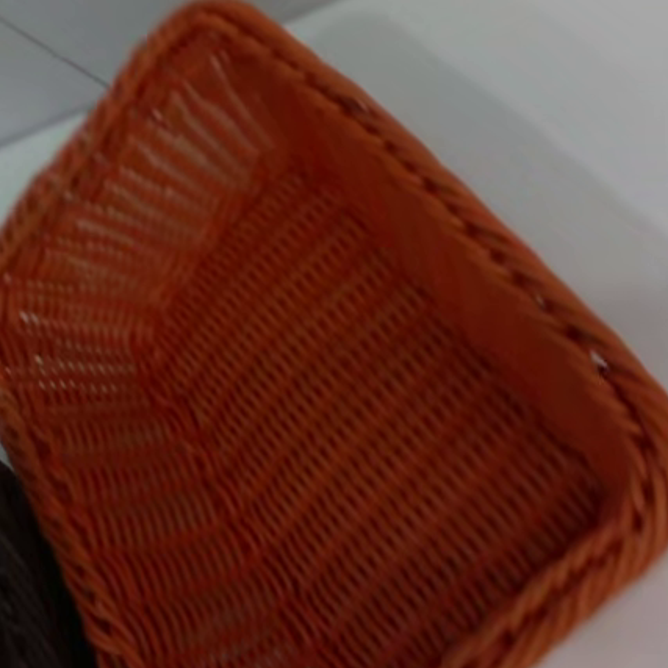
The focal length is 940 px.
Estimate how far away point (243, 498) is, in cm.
42.2
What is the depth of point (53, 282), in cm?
45.0
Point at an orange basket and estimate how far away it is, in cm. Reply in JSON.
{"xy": [326, 399], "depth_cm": 41.0}
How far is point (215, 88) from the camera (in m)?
0.415
